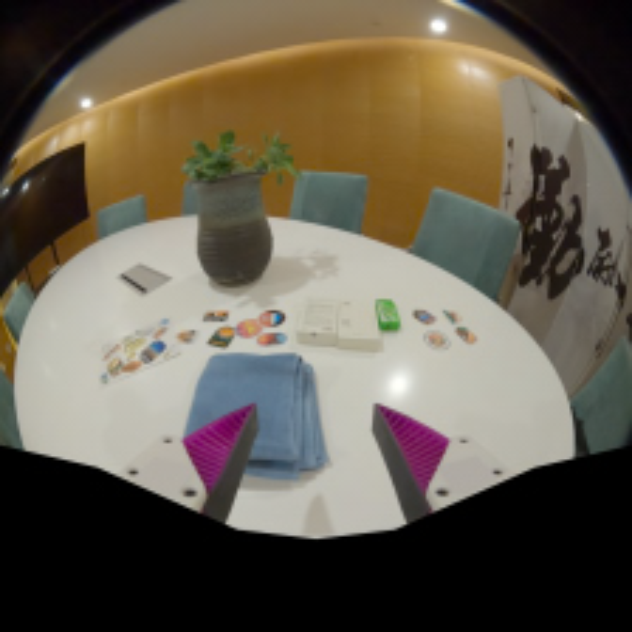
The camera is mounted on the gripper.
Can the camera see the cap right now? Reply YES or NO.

NO

What's the depth to the surface at <438, 292>? Answer in cm. A rough figure will do.

62

What is the distance between the camera and the surface at <221, 176>? Answer in cm. A rough figure will do.

44

Can you see a potted plant? Reply YES or NO.

YES

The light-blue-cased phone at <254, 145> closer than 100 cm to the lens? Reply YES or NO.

not in this picture

